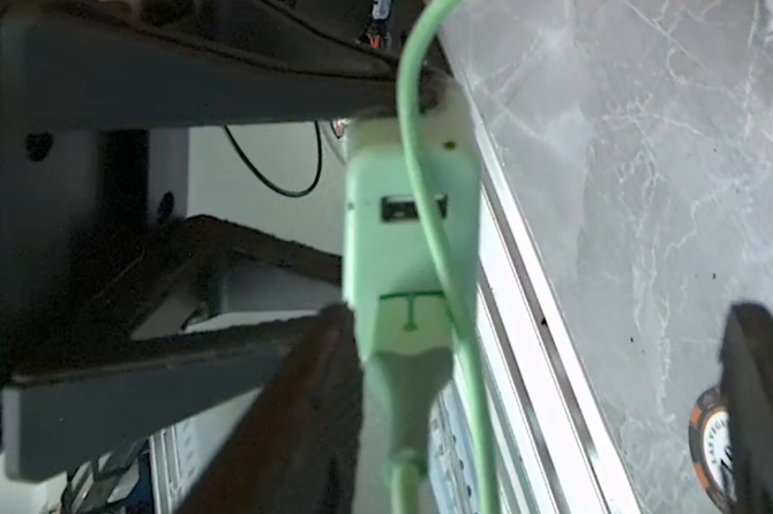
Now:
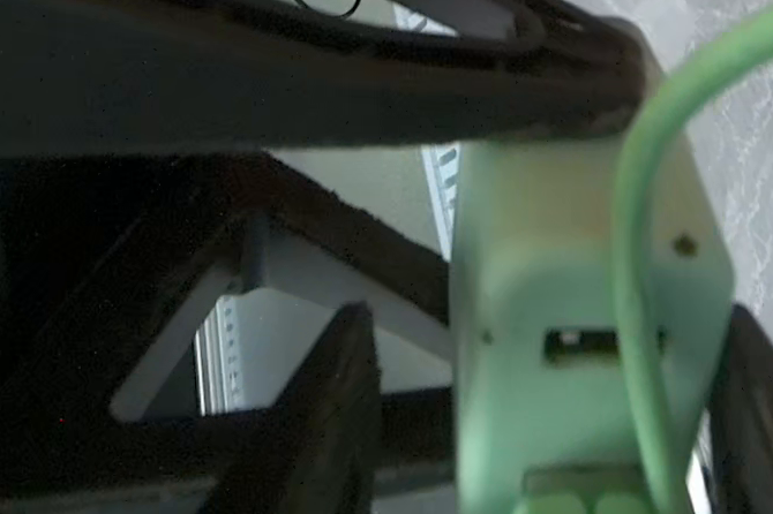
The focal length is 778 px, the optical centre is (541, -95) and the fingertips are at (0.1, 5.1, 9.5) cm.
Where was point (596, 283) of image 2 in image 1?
[402, 170]
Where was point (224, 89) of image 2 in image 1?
[213, 88]
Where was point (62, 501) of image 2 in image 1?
[110, 369]
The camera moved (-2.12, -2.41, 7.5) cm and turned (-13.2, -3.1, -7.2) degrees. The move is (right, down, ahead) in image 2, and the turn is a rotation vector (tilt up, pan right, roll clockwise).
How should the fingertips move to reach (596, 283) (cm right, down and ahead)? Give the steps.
Match in image 1: (402, 170)
Lens distortion: small
With the camera's turn undone = (402, 170) rotated by (13.2, 3.1, 7.2) degrees = (431, -35)
Disparity in y = -35 - 283 = -318 px
Pixels from centre = -35 - (-95) = 60 px
Depth = (focal length · move down - pixels from centre · move ahead) / disparity = (778 · (-2.41) - 60 · 7.5) / (-318) = (-1874.98 - 450) / (-318) = -2324.98 / (-318) = 7.3 cm
Right of the camera ≈ 0.5 cm
Down from the camera ≈ 3.3 cm
Offset = (right, down, depth) - fingertips = (0.5, 3.3, 7.3) - (0.1, 5.1, 9.5) = (0.4, -1.8, -2.2) cm
Between the fingers? no
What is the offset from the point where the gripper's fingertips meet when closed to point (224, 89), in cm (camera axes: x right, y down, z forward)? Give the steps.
Match in image 1: (213, 88)
Lens distortion: small
With the camera's turn undone = (213, 88) rotated by (13.2, 3.1, 7.2) degrees = (259, -134)
Disparity in y = -134 - 89 = -223 px
Pixels from centre = -134 - (-95) = -39 px
Depth = (focal length · move down - pixels from centre · move ahead) / disparity = (778 · (-2.41) - (-39) · 7.5) / (-223) = (-1874.98 - (-292.5)) / (-223) = -1582.48 / (-223) = 7.1 cm
Right of the camera = (x - centre x) · depth / focal length = (224 - 541) · 7.1 / 778 = -2.9 cm
Down from the camera = (y - centre y) · depth / focal length = (89 - (-95)) · 7.1 / 778 = 1.7 cm
Offset = (right, down, depth) - fingertips = (-2.9, 1.7, 7.1) - (0.1, 5.1, 9.5) = (-3.0, -3.4, -2.4) cm
Between the fingers? no
